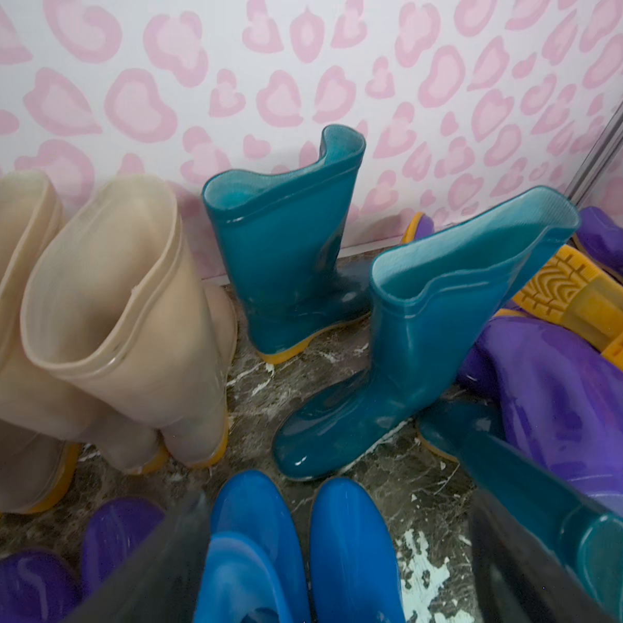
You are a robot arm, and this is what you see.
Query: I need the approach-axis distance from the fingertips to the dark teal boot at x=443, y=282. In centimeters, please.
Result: 13.9 cm
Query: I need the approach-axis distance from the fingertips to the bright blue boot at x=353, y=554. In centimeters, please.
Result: 12.9 cm
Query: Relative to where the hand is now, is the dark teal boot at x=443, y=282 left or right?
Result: right
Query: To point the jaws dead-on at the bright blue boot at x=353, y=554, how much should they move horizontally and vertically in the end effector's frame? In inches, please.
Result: right 0.6 in, down 9.6 in
